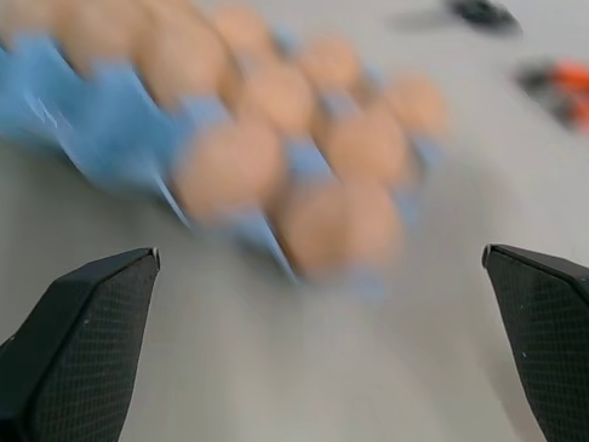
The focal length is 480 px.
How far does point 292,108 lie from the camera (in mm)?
204

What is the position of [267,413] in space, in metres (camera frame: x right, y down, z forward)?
(-0.009, 0.066, 0.162)

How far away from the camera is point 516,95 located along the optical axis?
1.122 feet

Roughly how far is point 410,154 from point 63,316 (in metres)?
0.185

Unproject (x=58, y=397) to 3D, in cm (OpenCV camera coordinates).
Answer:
(-3.0, 2.2, 6.0)

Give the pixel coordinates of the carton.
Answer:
[102,105]

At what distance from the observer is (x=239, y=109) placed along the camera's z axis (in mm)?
197

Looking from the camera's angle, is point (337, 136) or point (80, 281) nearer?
point (80, 281)

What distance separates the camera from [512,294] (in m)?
0.092

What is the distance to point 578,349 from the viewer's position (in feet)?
0.228

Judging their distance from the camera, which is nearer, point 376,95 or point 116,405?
point 116,405

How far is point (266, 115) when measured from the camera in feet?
0.646

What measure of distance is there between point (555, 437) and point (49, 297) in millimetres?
82

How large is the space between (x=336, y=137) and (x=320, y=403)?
10.6 centimetres

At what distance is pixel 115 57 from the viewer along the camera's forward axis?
20.8 cm

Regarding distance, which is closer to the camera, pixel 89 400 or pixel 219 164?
pixel 89 400

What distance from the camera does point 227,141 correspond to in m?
0.182

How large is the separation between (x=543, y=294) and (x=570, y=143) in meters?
0.274
